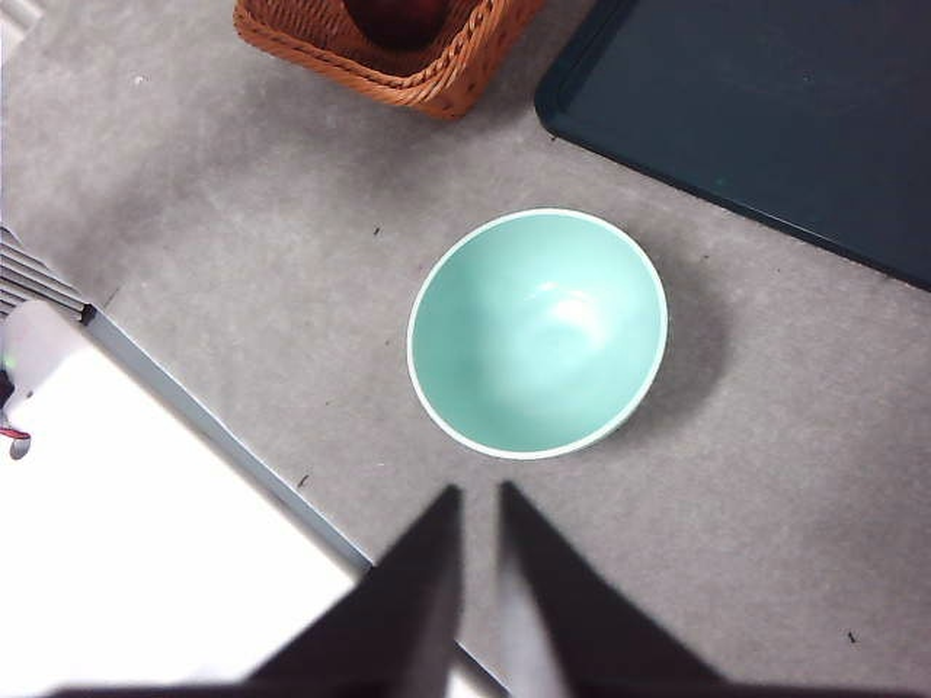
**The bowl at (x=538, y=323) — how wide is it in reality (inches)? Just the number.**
4.7

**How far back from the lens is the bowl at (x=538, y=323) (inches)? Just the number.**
13.8

